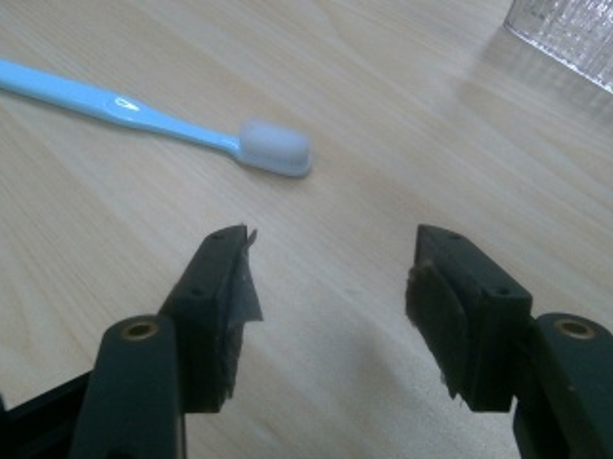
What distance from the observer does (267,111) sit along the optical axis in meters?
0.18

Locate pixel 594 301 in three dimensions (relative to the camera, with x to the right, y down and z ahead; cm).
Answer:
(9.9, 2.5, 14.5)

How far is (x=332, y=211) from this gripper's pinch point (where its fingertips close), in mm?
48

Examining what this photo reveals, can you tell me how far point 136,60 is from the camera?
0.19m

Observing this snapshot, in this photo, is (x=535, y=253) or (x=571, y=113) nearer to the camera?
(x=535, y=253)

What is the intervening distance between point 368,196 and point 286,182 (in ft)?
0.11

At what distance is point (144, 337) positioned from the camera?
2.52 inches

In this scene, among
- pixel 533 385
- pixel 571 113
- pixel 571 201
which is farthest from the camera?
pixel 571 113

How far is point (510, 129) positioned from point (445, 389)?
115mm

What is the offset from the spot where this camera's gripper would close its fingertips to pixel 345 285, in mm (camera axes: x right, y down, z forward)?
(8, 11, 32)

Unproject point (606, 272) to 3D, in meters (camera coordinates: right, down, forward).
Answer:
(0.107, 0.015, 0.151)

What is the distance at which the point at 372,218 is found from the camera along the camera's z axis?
157 mm

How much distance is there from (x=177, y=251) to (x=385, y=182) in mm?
84

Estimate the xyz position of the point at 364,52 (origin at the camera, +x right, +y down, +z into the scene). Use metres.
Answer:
(0.028, -0.085, 0.199)

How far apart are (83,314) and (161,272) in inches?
1.12

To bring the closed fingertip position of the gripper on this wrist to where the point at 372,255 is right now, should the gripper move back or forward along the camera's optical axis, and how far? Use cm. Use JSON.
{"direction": "forward", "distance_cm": 3.7}

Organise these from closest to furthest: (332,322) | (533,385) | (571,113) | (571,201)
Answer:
(533,385) → (332,322) → (571,201) → (571,113)

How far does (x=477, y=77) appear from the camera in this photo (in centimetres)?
19.5

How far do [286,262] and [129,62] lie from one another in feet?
0.41

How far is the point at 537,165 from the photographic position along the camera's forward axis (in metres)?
0.17

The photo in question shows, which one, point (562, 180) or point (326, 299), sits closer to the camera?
point (326, 299)

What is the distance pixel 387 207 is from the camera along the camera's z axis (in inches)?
6.28

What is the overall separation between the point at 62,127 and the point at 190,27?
0.08 m

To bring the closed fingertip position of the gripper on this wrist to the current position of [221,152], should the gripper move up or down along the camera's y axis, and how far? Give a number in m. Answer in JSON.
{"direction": "up", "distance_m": 0.040}

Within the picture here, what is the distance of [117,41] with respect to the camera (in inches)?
7.69

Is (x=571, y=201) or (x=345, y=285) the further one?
(x=571, y=201)

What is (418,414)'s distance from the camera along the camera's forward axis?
12.6 cm
